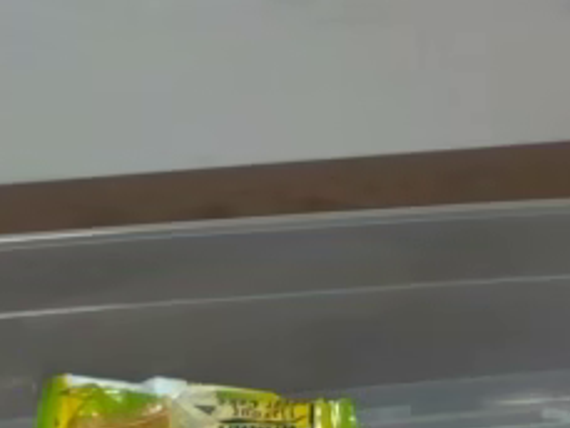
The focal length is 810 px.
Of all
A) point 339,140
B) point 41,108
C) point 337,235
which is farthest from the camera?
point 339,140

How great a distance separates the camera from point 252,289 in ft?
1.082

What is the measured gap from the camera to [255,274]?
32.6 centimetres

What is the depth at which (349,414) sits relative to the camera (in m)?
0.333

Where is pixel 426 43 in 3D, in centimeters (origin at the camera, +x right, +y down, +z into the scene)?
(10.0, -12.3, 62.2)

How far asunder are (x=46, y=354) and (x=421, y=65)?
403 mm

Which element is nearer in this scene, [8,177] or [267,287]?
[267,287]

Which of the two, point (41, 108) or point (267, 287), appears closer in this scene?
point (267, 287)

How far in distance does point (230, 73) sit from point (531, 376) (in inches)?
12.51

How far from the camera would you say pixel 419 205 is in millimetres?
575

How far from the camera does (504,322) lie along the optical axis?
1.189ft

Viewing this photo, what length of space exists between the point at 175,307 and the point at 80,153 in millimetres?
304

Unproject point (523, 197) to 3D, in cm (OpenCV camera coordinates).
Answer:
(16.1, -1.0, 58.7)

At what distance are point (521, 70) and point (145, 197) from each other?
0.985ft

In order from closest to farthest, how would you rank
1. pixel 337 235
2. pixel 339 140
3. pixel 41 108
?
pixel 337 235 < pixel 41 108 < pixel 339 140

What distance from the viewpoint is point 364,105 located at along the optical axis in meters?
0.633

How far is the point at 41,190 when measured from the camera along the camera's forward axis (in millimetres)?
583

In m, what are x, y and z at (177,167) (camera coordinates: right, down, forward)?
(-0.083, -0.035, 0.619)

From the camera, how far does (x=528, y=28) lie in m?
0.636

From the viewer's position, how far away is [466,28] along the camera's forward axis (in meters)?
0.625

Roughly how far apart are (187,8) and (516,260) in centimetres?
31.9

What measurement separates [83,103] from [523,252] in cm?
35.1

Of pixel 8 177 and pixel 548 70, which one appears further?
pixel 548 70
